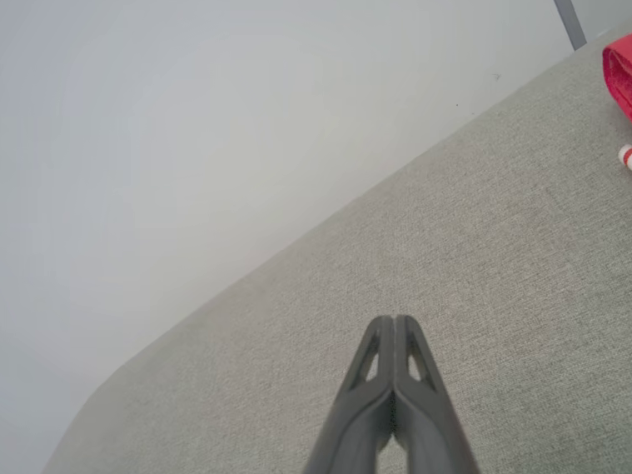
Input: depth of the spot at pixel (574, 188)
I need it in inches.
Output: 8.7 inches
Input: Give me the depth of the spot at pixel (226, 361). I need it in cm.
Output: 38.1 centimeters
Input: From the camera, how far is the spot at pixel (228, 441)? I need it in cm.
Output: 29.4 centimeters
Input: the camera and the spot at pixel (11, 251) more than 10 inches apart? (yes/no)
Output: yes
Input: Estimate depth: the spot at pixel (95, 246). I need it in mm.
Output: 730 millimeters
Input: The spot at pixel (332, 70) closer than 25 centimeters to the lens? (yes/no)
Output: no
